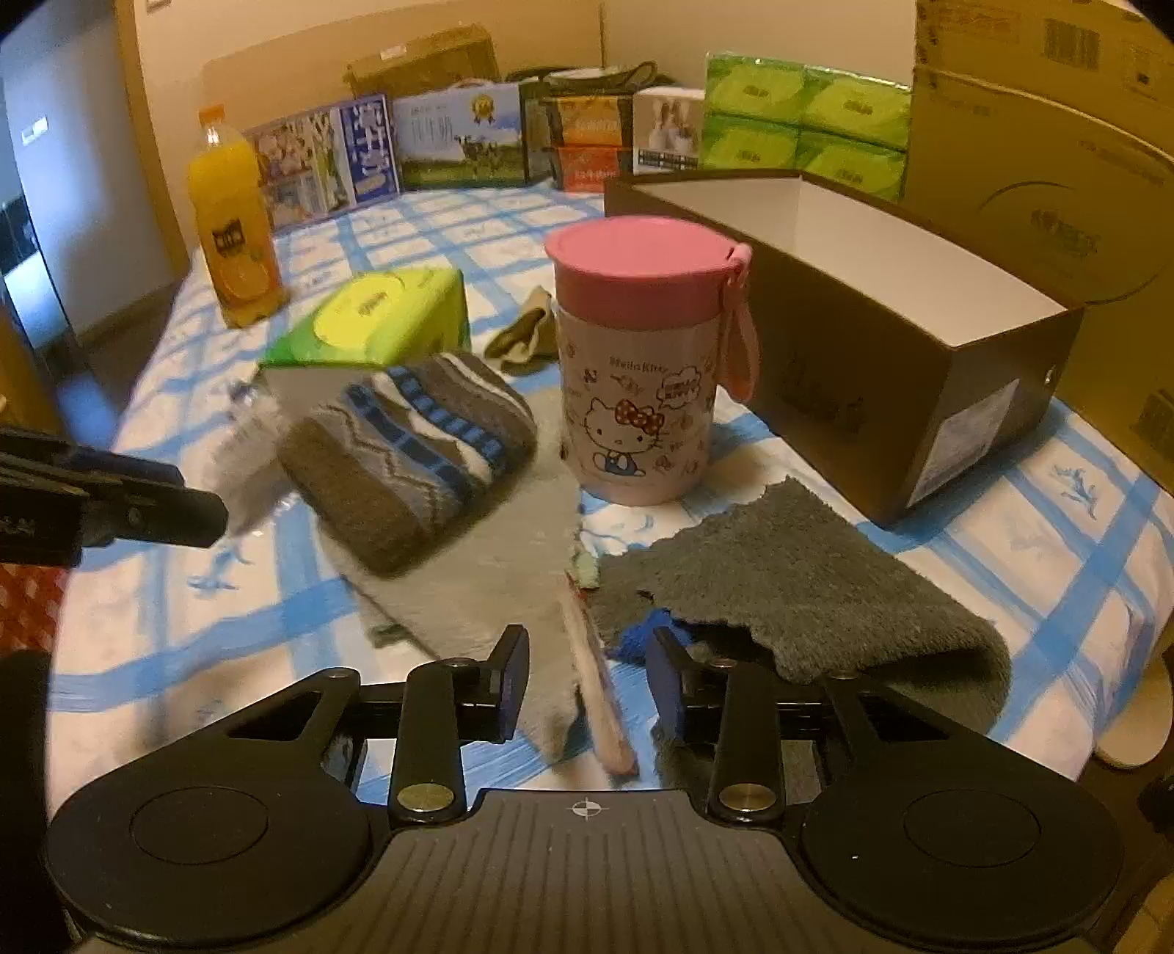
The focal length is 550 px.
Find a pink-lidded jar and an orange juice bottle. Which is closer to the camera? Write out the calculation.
Pink-lidded jar: at (654, 323), depth ≈ 23.2 cm
Orange juice bottle: at (226, 173), depth ≈ 42.3 cm
Depths: 23.2 < 42.3
Closer: pink-lidded jar
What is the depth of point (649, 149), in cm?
67.5
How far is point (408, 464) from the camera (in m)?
0.255
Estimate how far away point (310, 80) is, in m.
1.140
